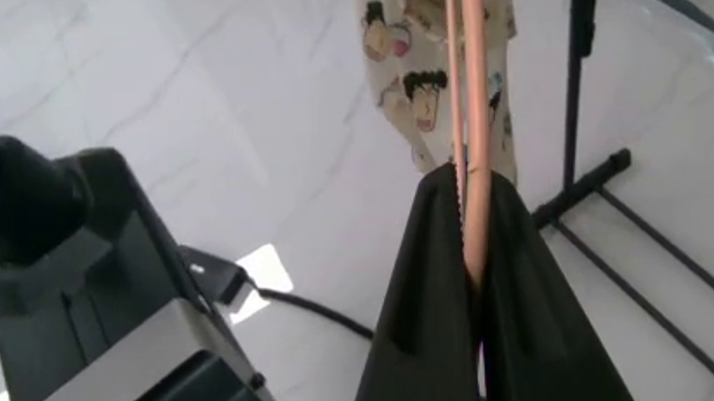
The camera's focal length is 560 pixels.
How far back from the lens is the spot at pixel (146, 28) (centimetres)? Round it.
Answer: about 220cm
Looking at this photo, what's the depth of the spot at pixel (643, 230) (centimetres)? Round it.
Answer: about 121cm
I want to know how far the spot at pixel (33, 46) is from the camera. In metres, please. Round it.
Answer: about 2.32m
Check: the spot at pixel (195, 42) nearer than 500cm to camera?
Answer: yes
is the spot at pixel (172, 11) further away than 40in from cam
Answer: yes
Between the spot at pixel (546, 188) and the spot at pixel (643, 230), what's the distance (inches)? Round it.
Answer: about 10in
